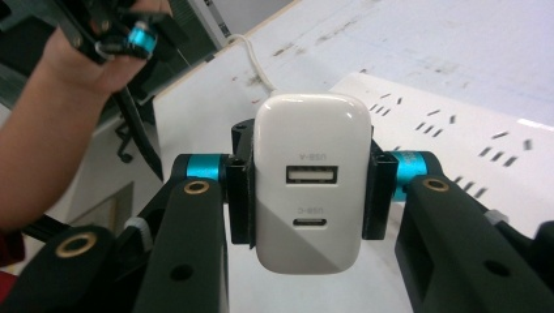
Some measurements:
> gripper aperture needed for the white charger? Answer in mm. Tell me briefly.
roughly 34 mm
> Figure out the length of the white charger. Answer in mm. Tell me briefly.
Looks like 58 mm.
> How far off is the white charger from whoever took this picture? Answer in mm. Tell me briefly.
That's 85 mm.
